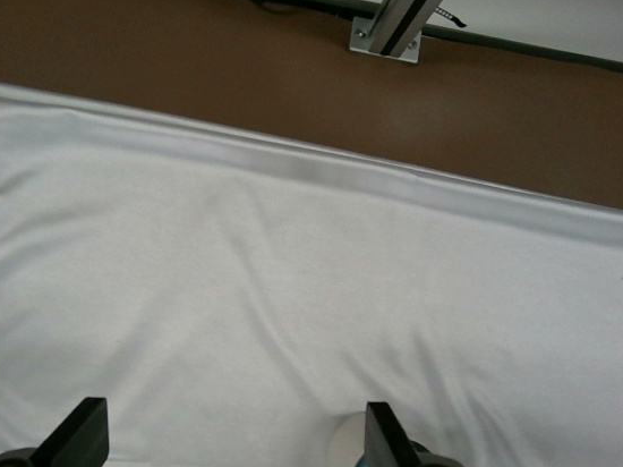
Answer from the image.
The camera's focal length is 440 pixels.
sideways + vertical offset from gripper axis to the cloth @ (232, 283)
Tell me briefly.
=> You'd go 24 millimetres to the left and 6 millimetres up.
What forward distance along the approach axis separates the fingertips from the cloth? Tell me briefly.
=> About 299 millimetres.
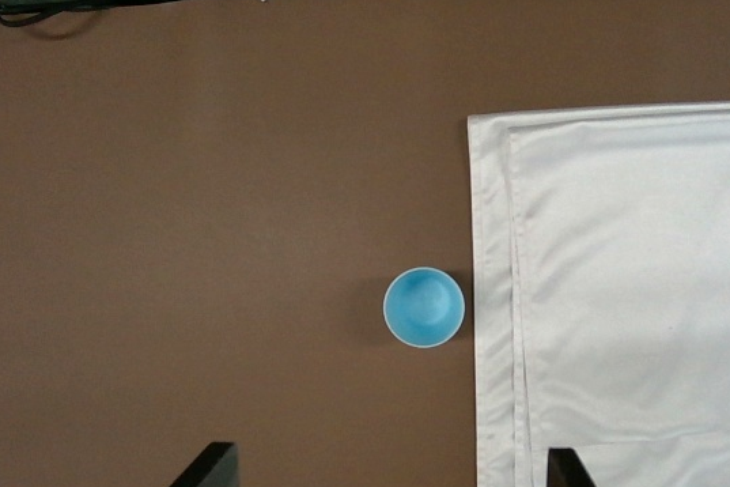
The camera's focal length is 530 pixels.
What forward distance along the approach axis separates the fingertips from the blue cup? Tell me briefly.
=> About 403 millimetres.
